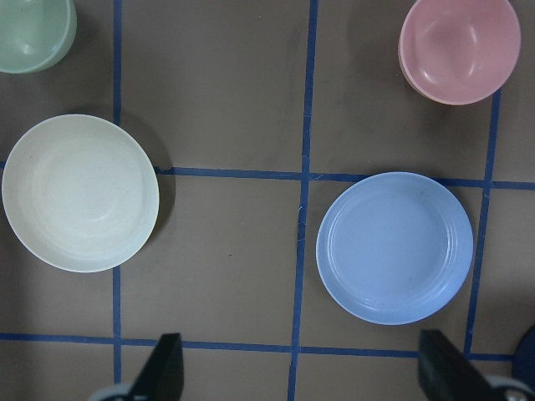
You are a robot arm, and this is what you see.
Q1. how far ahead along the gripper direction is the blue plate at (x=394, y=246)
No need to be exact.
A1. The blue plate at (x=394, y=246) is 14 inches ahead.

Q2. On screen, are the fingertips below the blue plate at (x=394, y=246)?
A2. Yes.

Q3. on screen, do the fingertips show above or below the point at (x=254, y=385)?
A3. The fingertips appear above the point at (x=254, y=385) in the 2D image.

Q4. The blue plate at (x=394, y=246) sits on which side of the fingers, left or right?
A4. Pretty sure it's right.

